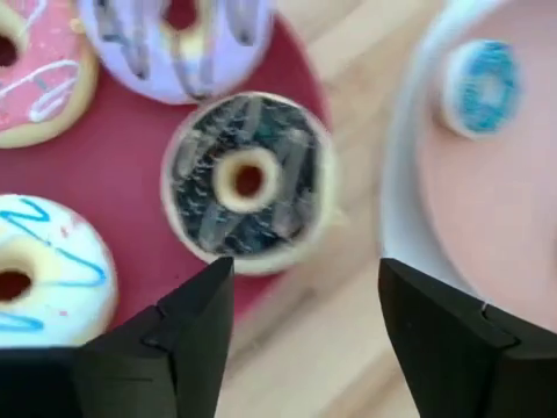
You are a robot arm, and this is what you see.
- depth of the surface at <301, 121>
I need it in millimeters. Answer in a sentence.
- In camera coordinates, the surface at <301, 121> has a depth of 159 mm.
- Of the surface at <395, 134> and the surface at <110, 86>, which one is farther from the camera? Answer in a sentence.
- Checking the surface at <110, 86> against the surface at <395, 134>, the farther from the camera turns out to be the surface at <395, 134>.
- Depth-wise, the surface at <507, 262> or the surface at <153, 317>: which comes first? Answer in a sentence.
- Between the surface at <507, 262> and the surface at <153, 317>, the one that comes first in depth is the surface at <153, 317>.
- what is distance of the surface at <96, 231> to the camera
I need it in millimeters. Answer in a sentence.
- Relative to the camera, the surface at <96, 231> sits at a depth of 184 mm.
